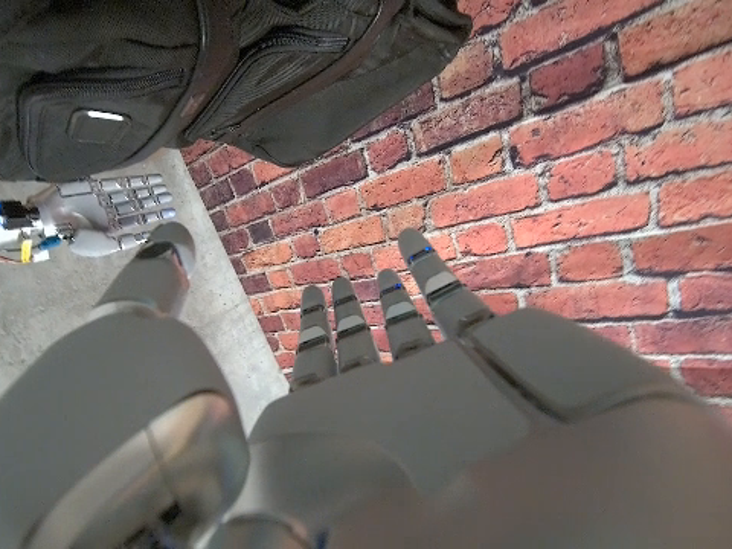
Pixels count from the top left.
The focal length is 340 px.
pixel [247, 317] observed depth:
116.2 centimetres
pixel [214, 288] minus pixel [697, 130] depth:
55.3 centimetres
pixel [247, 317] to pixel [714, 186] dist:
110.8 centimetres
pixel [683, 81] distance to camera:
51.7 centimetres
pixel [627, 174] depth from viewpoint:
57.0 centimetres
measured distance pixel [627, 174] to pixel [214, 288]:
104.0 centimetres
